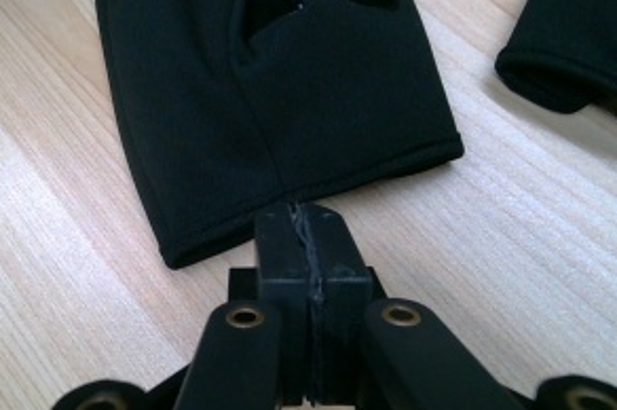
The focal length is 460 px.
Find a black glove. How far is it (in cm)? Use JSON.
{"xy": [282, 104], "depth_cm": 14.1}
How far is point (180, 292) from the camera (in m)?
0.14
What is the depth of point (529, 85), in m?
0.13
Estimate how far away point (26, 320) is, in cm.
14.2
